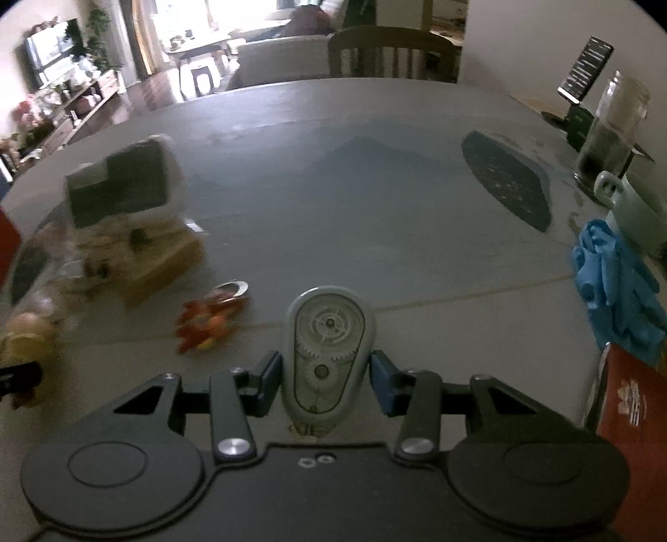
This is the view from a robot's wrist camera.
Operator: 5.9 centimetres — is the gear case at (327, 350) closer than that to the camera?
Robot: nope
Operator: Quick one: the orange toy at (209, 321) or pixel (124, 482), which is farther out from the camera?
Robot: orange toy at (209, 321)
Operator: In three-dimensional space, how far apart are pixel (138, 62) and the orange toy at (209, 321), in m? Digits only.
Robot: 4.791
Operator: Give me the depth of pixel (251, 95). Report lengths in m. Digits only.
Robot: 0.431
